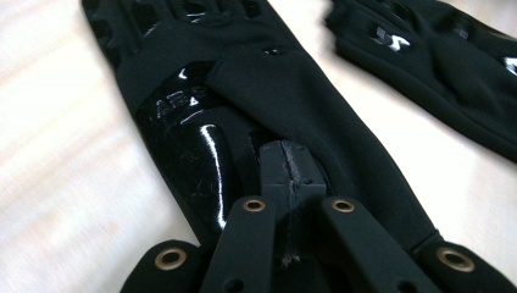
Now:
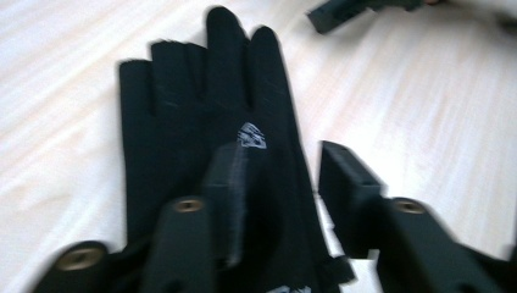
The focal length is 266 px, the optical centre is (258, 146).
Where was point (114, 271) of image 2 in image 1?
on the gripper
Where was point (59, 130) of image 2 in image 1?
[95, 137]
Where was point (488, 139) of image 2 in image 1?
out of view
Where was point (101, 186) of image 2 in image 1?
[154, 216]
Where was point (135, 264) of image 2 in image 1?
on the gripper
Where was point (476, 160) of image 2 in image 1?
out of view
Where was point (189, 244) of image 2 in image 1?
on the gripper
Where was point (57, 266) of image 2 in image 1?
on the gripper
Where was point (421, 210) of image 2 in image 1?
on the gripper
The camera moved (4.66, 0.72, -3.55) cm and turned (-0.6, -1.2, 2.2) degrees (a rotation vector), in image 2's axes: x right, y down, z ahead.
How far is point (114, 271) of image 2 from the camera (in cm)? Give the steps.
Same point in image 1: it moves with the camera, so can't triangulate
Depth ≈ 5.8 cm
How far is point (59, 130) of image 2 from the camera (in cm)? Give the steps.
Same point in image 1: (95, 137)
Lens distortion: small
Without the rotation = (95, 137) rotated by (0.6, 1.2, -2.2) degrees = (102, 140)
Parallax in x = 102 − 59 = 43 px
Pixels from centre = 102 − 258 = -156 px
Depth = (focal length × move right − pixels from centre × move ahead) ÷ parallax = (266 × 4.66 − (-156) × (-3.55)) ÷ 43 = (1239.56 − 553.8) ÷ 43 = 685.76 ÷ 43 = 15.9 cm
